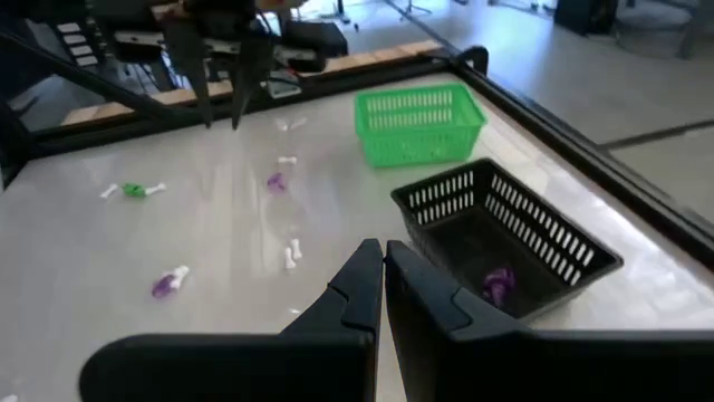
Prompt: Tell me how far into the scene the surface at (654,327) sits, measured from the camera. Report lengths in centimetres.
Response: 26.8

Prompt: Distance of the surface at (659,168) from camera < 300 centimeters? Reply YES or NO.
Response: YES

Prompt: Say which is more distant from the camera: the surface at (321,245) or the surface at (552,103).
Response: surface at (552,103)

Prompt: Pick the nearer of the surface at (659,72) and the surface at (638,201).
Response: surface at (638,201)

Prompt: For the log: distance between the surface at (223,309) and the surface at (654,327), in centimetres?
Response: 34.4

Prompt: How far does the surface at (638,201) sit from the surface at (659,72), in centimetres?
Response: 274.9

